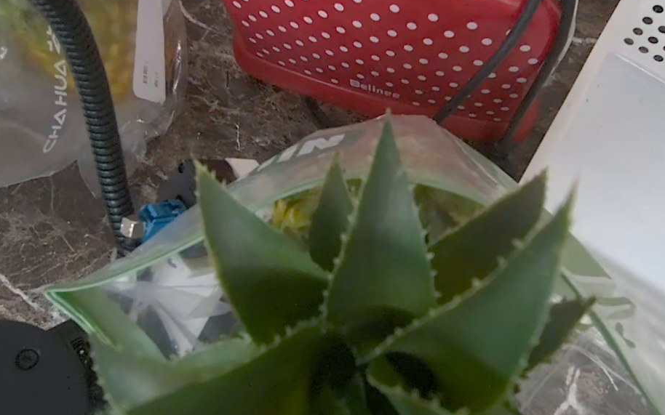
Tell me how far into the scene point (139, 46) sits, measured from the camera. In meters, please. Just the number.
0.327
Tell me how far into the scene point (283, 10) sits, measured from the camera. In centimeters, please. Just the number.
33.5
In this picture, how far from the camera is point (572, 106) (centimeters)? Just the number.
35.3
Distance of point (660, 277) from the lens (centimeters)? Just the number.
40.1
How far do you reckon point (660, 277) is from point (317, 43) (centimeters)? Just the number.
33.9
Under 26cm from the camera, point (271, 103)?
no
